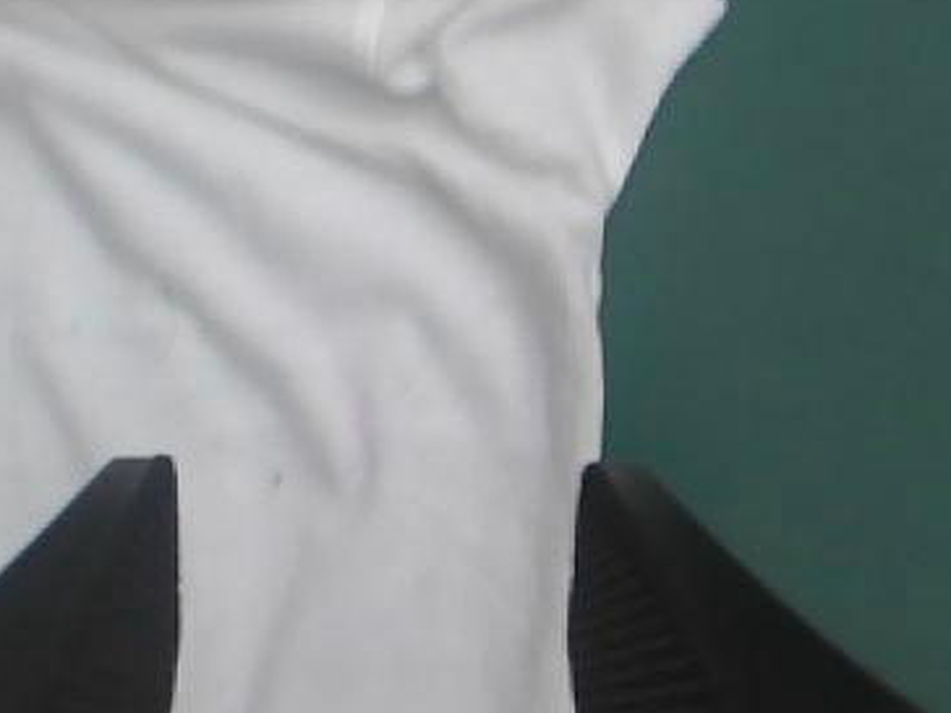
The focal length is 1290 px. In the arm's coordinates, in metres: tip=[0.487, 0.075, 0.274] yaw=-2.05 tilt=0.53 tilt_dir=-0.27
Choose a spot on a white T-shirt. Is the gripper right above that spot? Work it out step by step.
White T-shirt: at (6, 131)
Going straight down, the gripper lands at: (453, 473)
Gap right in the picture ≈ -0.115 m
Gap up in the picture ≈ 0.083 m
Picture right, in the arm's axes = (cos(yaw), sin(yaw)) = (cos(-2.05), sin(-2.05)) = (-0.461, -0.887)
Picture up, in the arm's axes = (-sin(yaw), cos(yaw)) = (0.887, -0.461)
Move = gap right × picture right + gap up × picture up = -0.115 × (-0.461, -0.887) + 0.083 × (0.887, -0.461) = (0.127, 0.064) m
New position = tip + move = (0.487, 0.075) + (0.127, 0.064) = (0.614, 0.139) m
Length of the move = √(0.127² + 0.064²) = 0.142 m
Lined up (within 0.02 m)? 0.142 ≥ 0.02, so no
